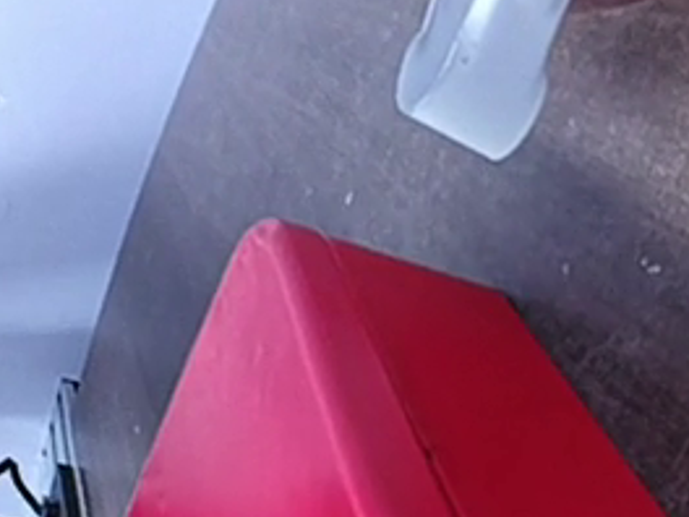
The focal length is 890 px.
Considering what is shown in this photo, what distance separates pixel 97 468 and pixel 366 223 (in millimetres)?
353

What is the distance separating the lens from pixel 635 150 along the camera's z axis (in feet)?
0.642

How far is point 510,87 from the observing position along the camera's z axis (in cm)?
18.0

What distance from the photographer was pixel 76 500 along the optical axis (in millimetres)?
604

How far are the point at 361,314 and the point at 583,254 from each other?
0.061 meters

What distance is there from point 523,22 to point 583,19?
5.9 cm

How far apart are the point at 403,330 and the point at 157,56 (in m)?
0.553

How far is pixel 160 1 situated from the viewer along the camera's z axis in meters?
0.663

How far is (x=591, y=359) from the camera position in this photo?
190 mm

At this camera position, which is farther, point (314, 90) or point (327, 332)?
point (314, 90)

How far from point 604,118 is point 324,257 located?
0.255 feet

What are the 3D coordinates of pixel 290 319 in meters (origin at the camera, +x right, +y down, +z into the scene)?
(-0.010, 0.012, 0.171)

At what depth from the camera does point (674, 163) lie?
0.183 meters

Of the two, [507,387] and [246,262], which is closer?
[507,387]

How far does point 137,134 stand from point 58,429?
0.802ft

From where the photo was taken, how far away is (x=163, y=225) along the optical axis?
0.560 m

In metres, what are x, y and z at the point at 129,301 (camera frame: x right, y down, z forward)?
(-0.147, 0.027, 0.594)

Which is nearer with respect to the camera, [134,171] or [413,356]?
[413,356]

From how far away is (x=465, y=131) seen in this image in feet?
0.609

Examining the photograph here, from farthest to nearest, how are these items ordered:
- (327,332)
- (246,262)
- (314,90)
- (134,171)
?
(134,171) > (314,90) > (246,262) > (327,332)

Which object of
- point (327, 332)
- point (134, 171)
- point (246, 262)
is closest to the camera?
point (327, 332)

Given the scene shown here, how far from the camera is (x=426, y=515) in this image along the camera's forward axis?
0.127m

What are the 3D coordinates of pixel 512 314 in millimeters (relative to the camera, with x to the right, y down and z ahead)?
(40, 13, 210)
